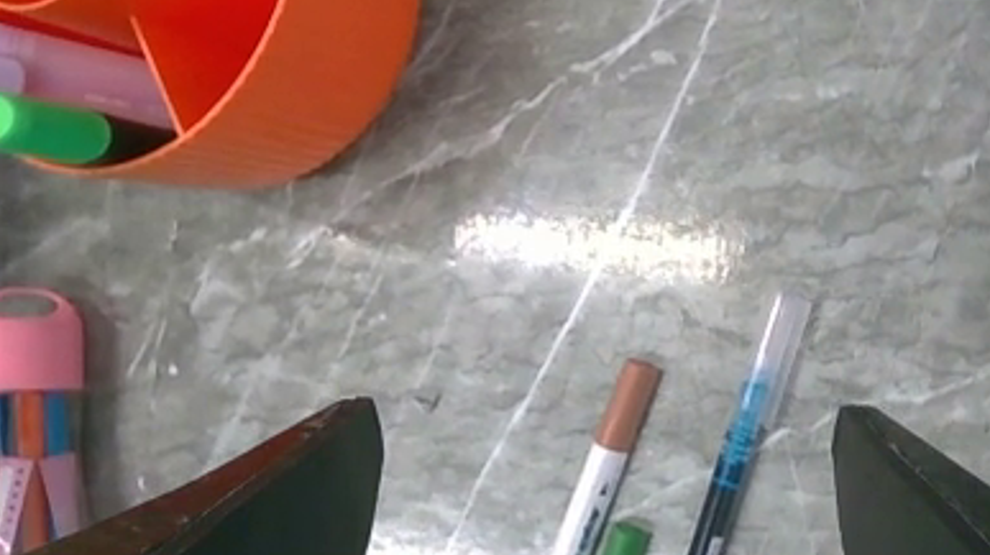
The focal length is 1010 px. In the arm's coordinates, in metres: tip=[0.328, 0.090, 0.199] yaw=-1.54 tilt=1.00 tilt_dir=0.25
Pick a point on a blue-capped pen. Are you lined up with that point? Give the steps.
Blue-capped pen: at (778, 346)
Spot straight below the gripper: (807, 407)
Error right in the image: about -0.008 m
Error up in the image: about 0.019 m
Image right, in the arm's axes = (cos(yaw), sin(yaw)) = (cos(-1.54), sin(-1.54)) = (0.031, -1.000)
Image up, in the arm's axes = (-sin(yaw), cos(yaw)) = (1.000, 0.031)
Move = error right * image right + error up * image up = -0.008 * (0.031, -1.000) + 0.019 * (1.000, 0.031) = (0.019, 0.009) m
New position = tip + move = (0.328, 0.090) + (0.019, 0.009) = (0.347, 0.099) m
Length of the move = sqrt(0.019^2 + 0.009^2) = 0.021 m
Lined up (within 0.02 m)? 0.021 >= 0.02, so no
